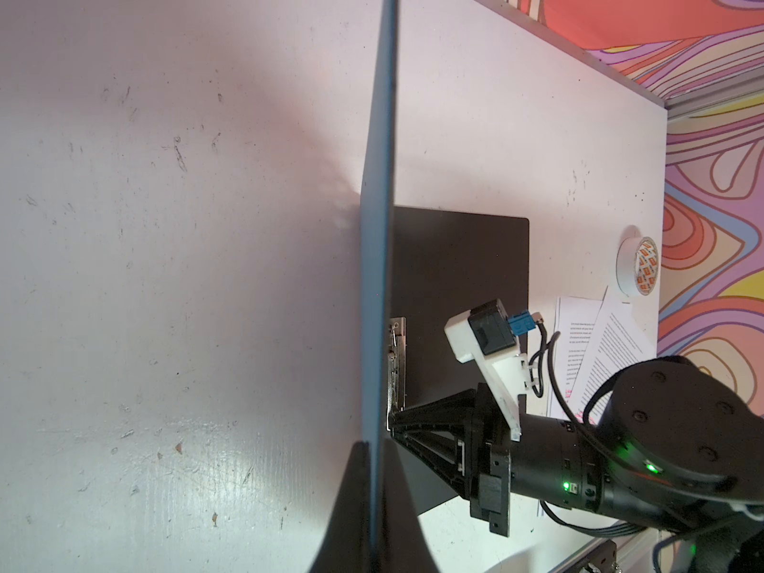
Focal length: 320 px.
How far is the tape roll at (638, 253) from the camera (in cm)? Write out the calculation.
Real size ≈ 9.0 cm
Edges: (637, 237), (637, 295)
Size in the image = 295 − 237 = 58 px
Distance from the camera = focal length × real size / size in the image = 320 × 9.0 / 58 = 49.7 cm
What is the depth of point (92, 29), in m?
0.203
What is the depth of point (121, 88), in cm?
21.1
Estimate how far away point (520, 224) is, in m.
0.409
